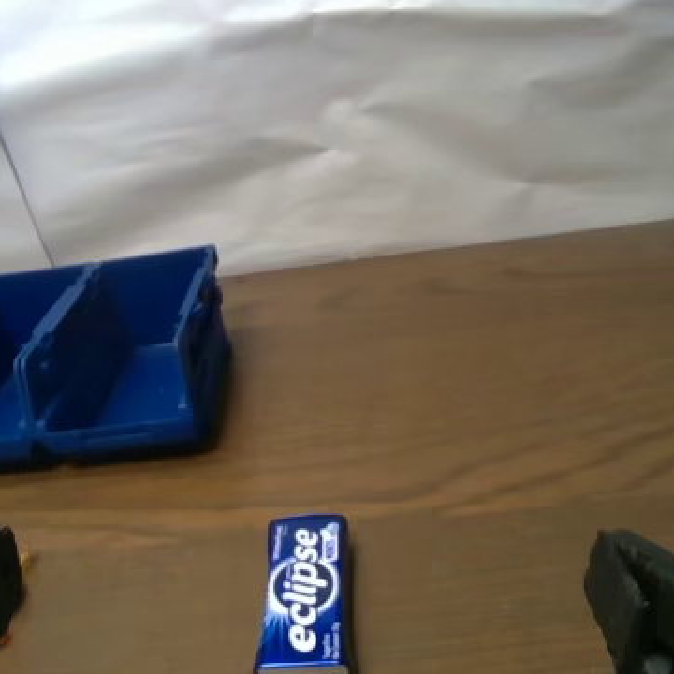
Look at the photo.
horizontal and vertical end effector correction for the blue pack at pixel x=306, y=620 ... Left: 0.00 m; down: 0.14 m
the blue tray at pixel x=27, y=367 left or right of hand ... Left
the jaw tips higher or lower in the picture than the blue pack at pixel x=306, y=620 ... Higher
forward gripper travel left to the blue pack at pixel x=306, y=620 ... 0.09 m
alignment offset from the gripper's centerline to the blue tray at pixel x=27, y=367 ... Left: 0.17 m; down: 0.11 m
